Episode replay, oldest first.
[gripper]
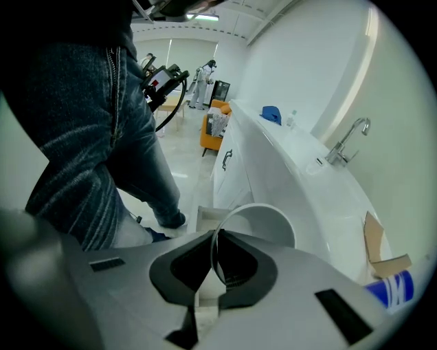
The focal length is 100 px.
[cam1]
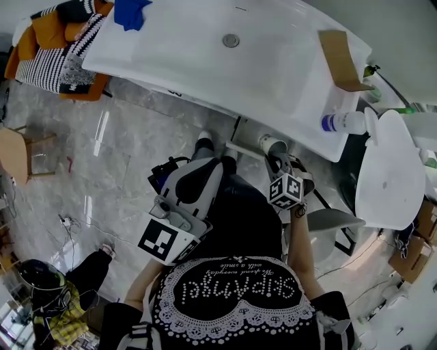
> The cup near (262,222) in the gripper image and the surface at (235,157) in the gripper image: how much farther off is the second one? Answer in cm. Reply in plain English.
I'd say 34.6 cm.
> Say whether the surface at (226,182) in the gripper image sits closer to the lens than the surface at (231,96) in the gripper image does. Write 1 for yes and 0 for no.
1
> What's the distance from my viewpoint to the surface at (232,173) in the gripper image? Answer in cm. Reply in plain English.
46.7 cm from the camera.
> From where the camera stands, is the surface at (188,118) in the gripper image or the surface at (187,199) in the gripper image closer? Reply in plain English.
The surface at (187,199) in the gripper image is closer to the camera.
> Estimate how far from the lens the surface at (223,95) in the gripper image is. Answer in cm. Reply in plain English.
About 287.9 cm from the camera.
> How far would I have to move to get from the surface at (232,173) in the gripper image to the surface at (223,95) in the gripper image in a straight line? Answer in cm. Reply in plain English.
About 351.7 cm apart.
